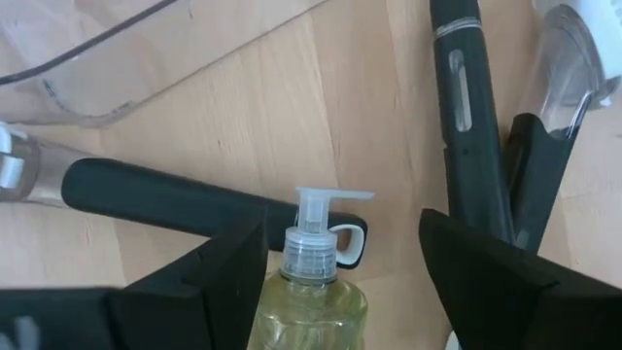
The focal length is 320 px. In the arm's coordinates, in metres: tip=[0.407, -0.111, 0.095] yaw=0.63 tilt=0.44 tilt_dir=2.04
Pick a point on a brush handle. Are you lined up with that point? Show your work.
Brush handle: at (194, 198)
Where the gripper would land: (326, 219)
Gap right in the picture ≈ -0.067 m
Gap up in the picture ≈ 0.009 m
Picture right, in the arm's axes = (cos(yaw), sin(yaw)) = (cos(0.63), sin(0.63)) = (0.808, 0.589)
Picture up, in the arm's axes = (-sin(yaw), cos(yaw)) = (-0.589, 0.808)
Move = gap right · picture right + gap up · picture up = -0.067 · (0.808, 0.589) + 0.009 · (-0.589, 0.808) = (-0.059, -0.032) m
Target = tip + move = (0.407, -0.111) + (-0.059, -0.032) = (0.348, -0.143) m
Distance to move = √((-0.059)² + (-0.032)²) = 0.067 m
Lined up (within 0.02 m)? 0.067 ≥ 0.02, so no
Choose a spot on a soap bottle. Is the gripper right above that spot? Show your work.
Soap bottle: at (311, 277)
Where the gripper would land: (326, 219)
Gap right in the picture ≈ -0.007 m
Gap up in the picture ≈ -0.026 m
Picture right, in the arm's axes = (cos(yaw), sin(yaw)) = (cos(0.63), sin(0.63)) = (0.808, 0.589)
Picture up, in the arm's axes = (-sin(yaw), cos(yaw)) = (-0.589, 0.808)
Move = gap right · picture right + gap up · picture up = -0.007 · (0.808, 0.589) + (-0.026) · (-0.589, 0.808) = (0.010, -0.025) m
Target = tip + move = (0.407, -0.111) + (0.010, -0.025) = (0.417, -0.136) m
Distance to move = √(0.010² + (-0.025)²) = 0.027 m
Lined up (within 0.02 m)? 0.027 ≥ 0.02, so no
